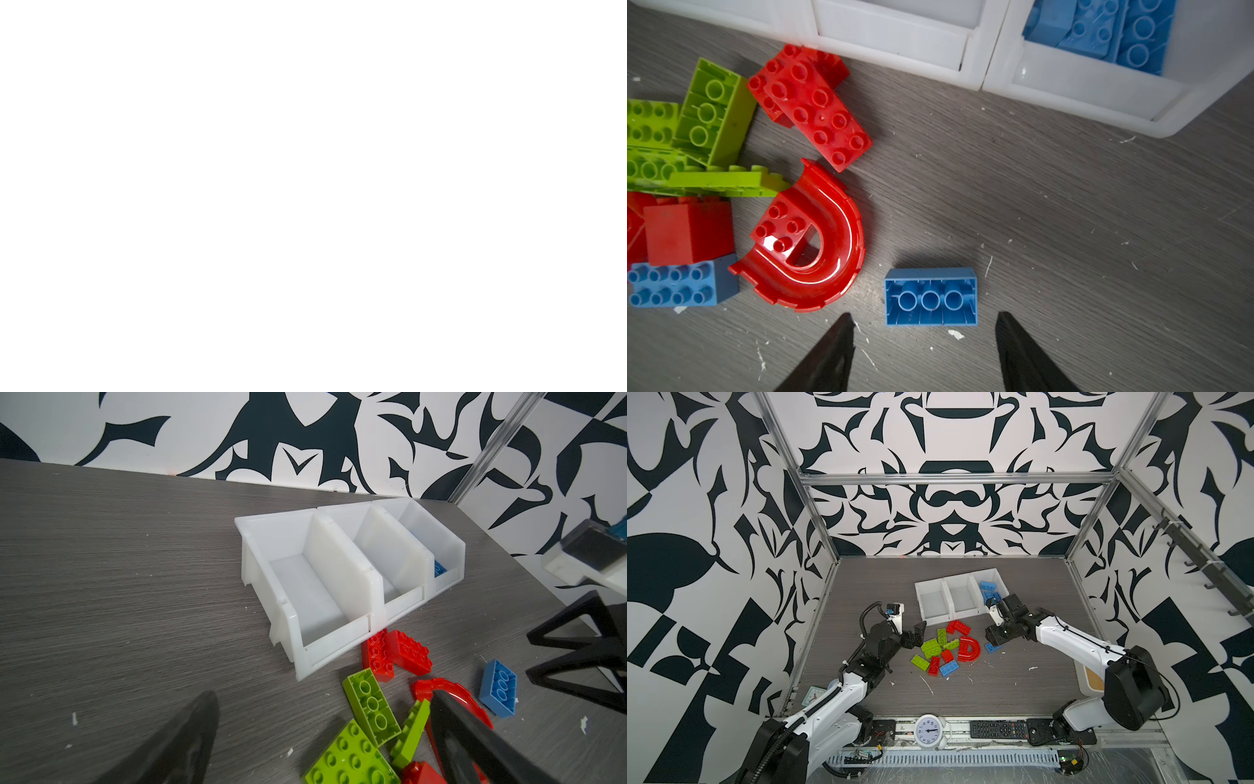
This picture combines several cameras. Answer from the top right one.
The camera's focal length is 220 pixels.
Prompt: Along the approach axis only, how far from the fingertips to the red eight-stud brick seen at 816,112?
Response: Roughly 3.4 inches ahead of the tips.

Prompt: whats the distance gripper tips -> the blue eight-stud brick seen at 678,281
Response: It measures 7.6 inches.

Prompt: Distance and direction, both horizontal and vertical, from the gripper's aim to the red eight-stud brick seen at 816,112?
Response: 2.7 inches left and 2.8 inches up to line up with the red eight-stud brick seen at 816,112.

